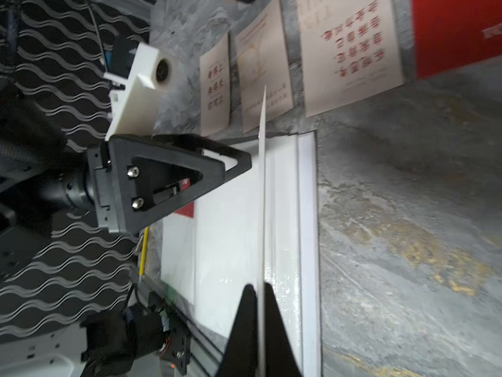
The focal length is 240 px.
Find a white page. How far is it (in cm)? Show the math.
Pixel: (350, 55)
Endpoints: (300, 35), (394, 22)
Apparent size = √((394 - 300)² + (35 - 22)²) = 95 px
Physical size ≈ 9.7 cm
Distance from the camera = focal length · physical size / apparent size = 240 · 9.7 / 95 = 24.5 cm
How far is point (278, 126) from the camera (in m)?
0.296
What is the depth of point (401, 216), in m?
0.188
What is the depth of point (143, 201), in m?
0.177
